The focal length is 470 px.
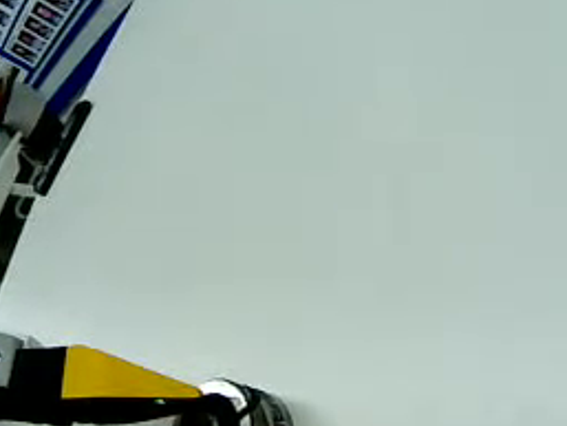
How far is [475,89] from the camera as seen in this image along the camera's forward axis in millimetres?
147

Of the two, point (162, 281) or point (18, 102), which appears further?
point (18, 102)

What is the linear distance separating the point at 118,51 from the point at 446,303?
0.712 m

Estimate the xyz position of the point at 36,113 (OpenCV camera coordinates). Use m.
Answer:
(-1.253, -0.525, 2.119)

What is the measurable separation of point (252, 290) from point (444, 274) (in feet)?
0.269

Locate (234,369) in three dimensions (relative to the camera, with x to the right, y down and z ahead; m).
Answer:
(-0.017, 0.059, 0.168)

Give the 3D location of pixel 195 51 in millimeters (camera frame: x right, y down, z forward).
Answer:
(-74, -142, 387)

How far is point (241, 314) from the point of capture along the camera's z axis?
181 mm

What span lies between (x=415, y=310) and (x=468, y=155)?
0.051m

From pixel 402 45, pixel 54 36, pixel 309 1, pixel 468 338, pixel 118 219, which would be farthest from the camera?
pixel 54 36

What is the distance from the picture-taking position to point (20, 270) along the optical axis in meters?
0.515

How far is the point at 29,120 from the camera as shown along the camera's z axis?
208.0 centimetres

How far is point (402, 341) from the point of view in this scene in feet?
0.413

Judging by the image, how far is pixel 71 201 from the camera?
1.524 ft

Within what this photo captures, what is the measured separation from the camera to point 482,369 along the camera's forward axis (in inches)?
4.12

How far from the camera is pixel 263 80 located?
0.862 ft

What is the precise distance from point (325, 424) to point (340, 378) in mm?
15

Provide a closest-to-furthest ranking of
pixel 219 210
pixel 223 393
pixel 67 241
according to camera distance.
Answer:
pixel 223 393 < pixel 219 210 < pixel 67 241

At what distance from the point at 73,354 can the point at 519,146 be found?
0.155 m

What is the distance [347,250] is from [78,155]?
0.480 m

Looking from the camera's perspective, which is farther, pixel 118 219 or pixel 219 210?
pixel 118 219

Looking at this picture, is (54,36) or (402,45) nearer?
(402,45)

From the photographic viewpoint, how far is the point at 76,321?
30.2cm
